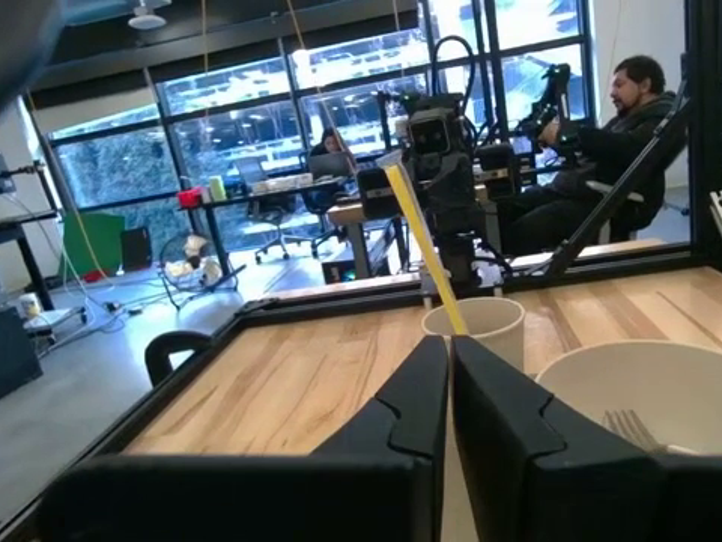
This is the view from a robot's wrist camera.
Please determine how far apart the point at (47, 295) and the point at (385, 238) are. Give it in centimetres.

310.6 cm.

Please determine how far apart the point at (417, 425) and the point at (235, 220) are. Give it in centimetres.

450.6 cm.

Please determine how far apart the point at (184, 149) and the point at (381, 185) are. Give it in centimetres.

450.2 cm.

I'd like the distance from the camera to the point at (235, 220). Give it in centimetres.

441.0 cm.

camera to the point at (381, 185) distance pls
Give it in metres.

0.569 m.

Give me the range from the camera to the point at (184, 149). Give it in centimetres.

463.9 cm.

